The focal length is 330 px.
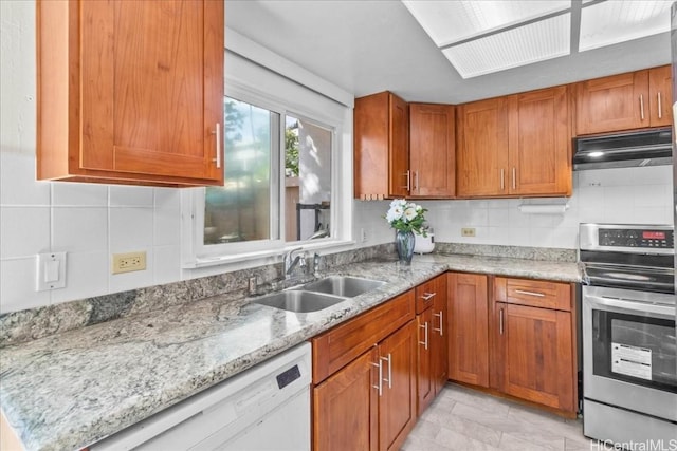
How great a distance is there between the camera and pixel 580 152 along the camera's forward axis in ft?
7.27

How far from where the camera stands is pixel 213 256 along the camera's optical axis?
1676 mm

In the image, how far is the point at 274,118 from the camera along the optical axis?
2.05 metres

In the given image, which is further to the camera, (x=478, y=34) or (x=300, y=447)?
(x=478, y=34)

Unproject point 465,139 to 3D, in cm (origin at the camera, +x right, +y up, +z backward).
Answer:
(106, 71, -272)

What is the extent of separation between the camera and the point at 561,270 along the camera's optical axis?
2.17 m

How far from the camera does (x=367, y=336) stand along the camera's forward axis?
58.0 inches

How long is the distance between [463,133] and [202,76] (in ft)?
7.26

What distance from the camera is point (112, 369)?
2.74 ft

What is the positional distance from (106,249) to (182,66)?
2.35 ft

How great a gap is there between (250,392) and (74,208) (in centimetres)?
87

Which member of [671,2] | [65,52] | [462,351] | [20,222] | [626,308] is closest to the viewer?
[65,52]

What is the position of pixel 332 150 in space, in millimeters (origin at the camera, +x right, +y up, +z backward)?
(-46, 596, -2605)

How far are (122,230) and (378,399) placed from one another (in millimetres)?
1319

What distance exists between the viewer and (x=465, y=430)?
200 centimetres

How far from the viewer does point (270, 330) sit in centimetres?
111

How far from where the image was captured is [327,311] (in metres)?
1.32

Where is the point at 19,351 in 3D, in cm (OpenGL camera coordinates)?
(-92, -36, -94)

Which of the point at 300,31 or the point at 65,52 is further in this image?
the point at 300,31

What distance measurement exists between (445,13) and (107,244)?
5.31 ft

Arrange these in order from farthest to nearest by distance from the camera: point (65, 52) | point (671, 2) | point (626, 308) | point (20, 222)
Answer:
1. point (626, 308)
2. point (671, 2)
3. point (20, 222)
4. point (65, 52)

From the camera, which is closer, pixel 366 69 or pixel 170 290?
pixel 170 290

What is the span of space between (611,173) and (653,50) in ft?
2.83
